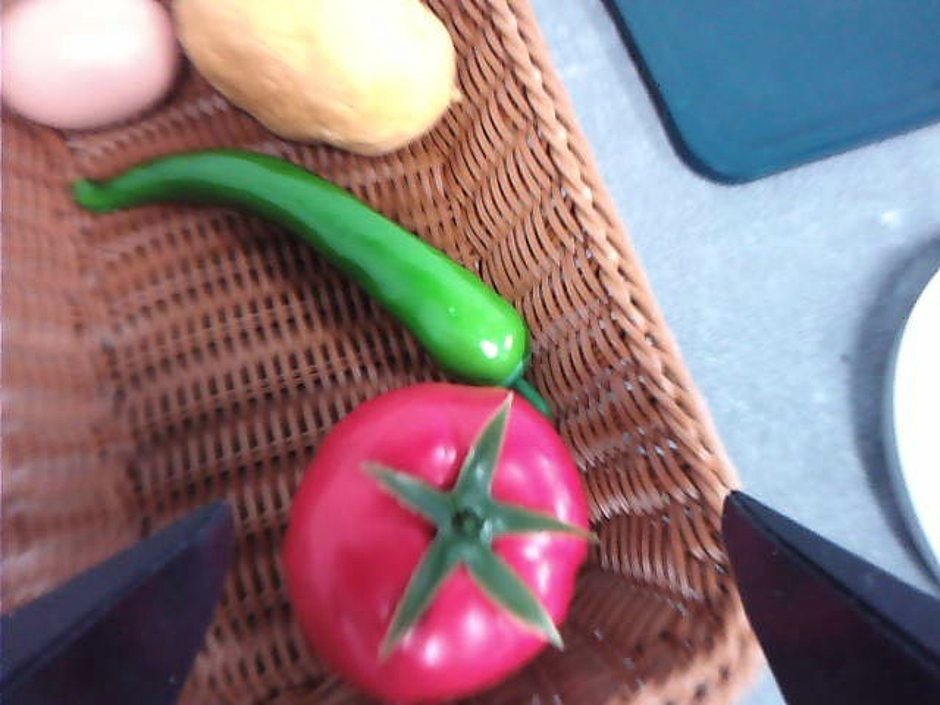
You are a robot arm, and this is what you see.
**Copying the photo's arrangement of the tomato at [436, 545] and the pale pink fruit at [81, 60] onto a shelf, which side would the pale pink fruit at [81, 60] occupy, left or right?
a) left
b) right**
a)

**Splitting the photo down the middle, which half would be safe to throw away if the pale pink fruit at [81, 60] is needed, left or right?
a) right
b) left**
a)

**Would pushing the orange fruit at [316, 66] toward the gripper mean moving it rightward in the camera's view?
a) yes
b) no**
a)

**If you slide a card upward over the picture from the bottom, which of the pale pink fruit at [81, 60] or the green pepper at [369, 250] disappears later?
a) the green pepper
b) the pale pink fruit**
b)

